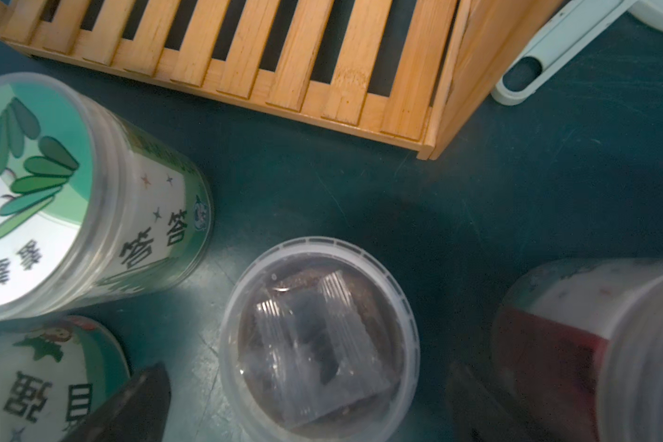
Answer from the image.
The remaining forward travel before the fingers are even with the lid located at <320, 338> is 1.9 cm.
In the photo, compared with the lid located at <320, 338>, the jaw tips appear lower.
